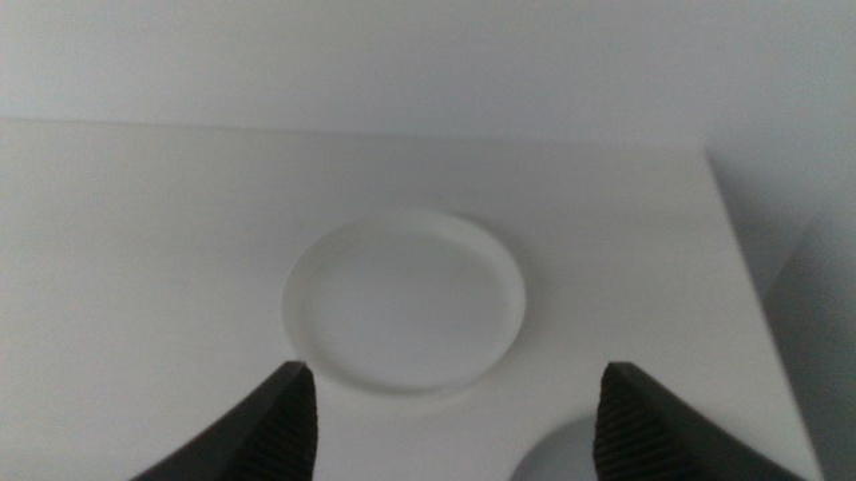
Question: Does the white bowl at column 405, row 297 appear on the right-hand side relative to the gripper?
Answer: Nope.

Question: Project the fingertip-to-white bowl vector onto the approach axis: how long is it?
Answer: Depth-wise, along the approach, the white bowl lies in front of the fingers by 33.0 centimetres.

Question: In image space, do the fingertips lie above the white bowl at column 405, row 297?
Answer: Nope.

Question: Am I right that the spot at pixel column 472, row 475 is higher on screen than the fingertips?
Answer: Nope.

